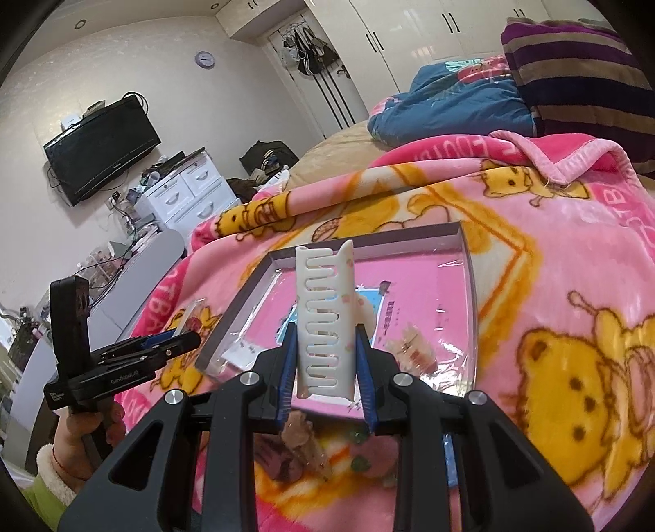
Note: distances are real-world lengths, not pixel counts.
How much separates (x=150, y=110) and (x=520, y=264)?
2.207 meters

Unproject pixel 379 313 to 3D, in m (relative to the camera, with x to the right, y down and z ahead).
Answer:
(0.058, 0.047, 0.264)

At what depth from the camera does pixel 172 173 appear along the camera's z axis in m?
1.206

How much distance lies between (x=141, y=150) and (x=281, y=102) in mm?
2038

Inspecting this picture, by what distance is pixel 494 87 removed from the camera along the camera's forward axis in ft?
1.138

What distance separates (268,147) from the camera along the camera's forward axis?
6.812ft

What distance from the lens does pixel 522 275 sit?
20.9 centimetres

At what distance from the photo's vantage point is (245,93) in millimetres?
2094

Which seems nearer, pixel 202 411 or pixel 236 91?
pixel 202 411

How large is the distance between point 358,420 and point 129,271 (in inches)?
49.89

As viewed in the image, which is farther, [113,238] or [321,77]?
[321,77]

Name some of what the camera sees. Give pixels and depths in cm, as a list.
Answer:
- white comb-like hair clip (325,315): 10.9 cm

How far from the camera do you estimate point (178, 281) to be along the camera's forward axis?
1.594 ft

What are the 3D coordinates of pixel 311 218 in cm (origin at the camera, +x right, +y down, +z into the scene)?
(-3.2, -11.0, 52.8)

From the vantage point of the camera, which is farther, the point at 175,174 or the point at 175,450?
the point at 175,174

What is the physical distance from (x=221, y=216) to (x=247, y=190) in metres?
1.158

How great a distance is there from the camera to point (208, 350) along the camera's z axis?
0.294 metres

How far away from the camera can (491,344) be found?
18.3cm
